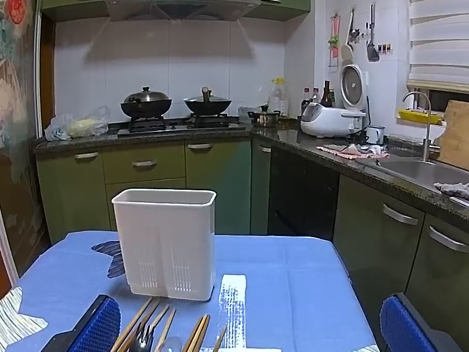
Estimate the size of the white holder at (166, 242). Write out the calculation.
True span ≈ 16.9 cm
Edge pixels: (161, 297), (163, 188)
Apparent span = √((163 - 161)² + (297 - 188)²) = 109 px
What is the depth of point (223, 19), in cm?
205.4
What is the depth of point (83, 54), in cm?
184.2
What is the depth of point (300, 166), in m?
1.37
